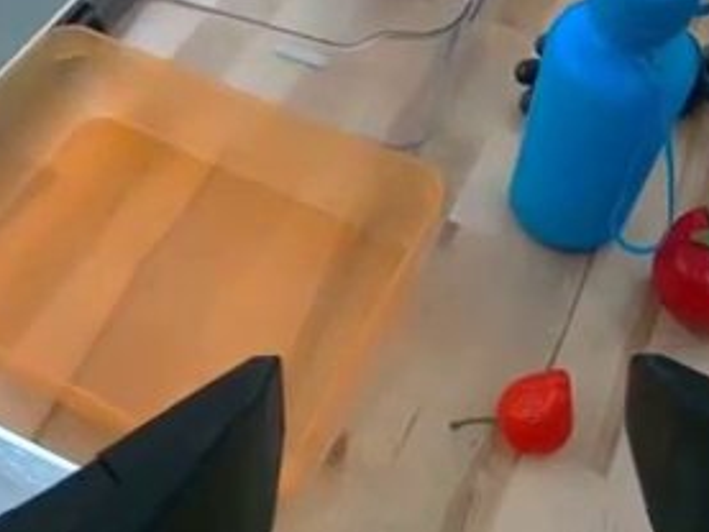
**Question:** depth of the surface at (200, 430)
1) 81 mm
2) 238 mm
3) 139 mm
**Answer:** 1)

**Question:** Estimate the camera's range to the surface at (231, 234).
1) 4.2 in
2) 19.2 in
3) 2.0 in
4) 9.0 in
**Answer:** 2)

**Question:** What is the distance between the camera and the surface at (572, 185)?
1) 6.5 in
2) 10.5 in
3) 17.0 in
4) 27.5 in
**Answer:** 3)

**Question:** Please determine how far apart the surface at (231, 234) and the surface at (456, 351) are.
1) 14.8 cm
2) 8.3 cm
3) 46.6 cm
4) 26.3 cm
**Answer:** 1)

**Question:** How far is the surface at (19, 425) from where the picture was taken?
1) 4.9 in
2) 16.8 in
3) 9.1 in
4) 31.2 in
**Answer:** 2)

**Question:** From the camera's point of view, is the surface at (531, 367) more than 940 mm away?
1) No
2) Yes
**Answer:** 1)

